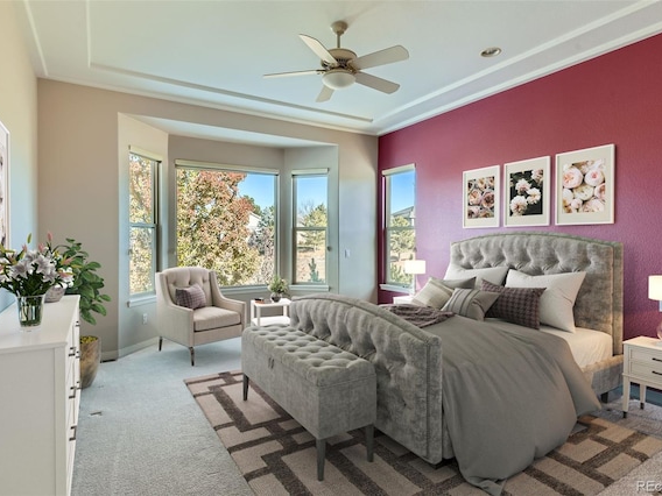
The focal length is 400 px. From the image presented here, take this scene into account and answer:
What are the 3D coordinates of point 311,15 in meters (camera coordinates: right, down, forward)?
(-0.15, -1.77, 3.06)

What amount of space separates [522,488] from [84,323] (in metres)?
4.36

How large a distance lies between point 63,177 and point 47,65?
1.08 meters

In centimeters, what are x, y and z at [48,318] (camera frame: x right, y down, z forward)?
(-155, 39, 223)

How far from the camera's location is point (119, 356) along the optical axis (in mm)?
4479

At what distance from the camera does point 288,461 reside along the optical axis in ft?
7.90

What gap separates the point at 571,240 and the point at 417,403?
2.44 m

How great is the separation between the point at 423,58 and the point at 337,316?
258cm

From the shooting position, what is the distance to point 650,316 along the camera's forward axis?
128 inches

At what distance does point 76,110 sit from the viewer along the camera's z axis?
14.2 ft

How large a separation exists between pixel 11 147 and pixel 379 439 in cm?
328

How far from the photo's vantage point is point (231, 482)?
2.21m

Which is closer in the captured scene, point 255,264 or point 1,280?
point 1,280

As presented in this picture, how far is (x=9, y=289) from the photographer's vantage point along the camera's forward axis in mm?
1934

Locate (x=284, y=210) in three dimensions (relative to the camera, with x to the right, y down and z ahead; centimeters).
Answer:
(-73, -61, 644)

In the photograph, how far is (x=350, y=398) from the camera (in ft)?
7.58

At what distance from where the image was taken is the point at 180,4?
9.66ft

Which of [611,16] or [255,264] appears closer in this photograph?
[611,16]

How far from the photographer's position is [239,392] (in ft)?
11.3

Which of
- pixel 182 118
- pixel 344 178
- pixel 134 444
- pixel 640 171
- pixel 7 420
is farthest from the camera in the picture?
pixel 344 178

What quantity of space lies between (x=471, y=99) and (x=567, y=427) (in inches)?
144

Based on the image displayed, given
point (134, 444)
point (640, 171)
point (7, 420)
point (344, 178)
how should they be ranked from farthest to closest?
point (344, 178), point (640, 171), point (134, 444), point (7, 420)

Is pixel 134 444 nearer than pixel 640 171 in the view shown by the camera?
Yes
